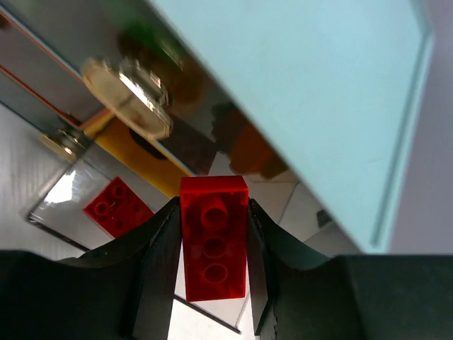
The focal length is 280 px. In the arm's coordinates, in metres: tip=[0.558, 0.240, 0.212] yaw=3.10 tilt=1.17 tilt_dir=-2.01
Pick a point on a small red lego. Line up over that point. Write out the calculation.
Small red lego: at (214, 202)
Where the gripper would land: (146, 205)
Error right in the image ≈ -0.018 m (measured parallel to the ground, though from here the point appears right of the landing spot)
Error up in the image ≈ 0.001 m
Image right, in the arm's axes = (cos(yaw), sin(yaw)) = (cos(3.10), sin(3.10)) = (-0.999, 0.042)
Image up, in the arm's axes = (-sin(yaw), cos(yaw)) = (-0.042, -0.999)
Move = error right × image right + error up × image up = -0.018 × (-0.999, 0.042) + 0.001 × (-0.042, -0.999) = (0.018, -0.002) m
New position = tip + move = (0.558, 0.240) + (0.018, -0.002) = (0.576, 0.238) m
Length of the move = √(0.018² + (-0.002)²) = 0.018 m
Lined up before moving (within 0.02 m)? 0.018 < 0.02, so yes
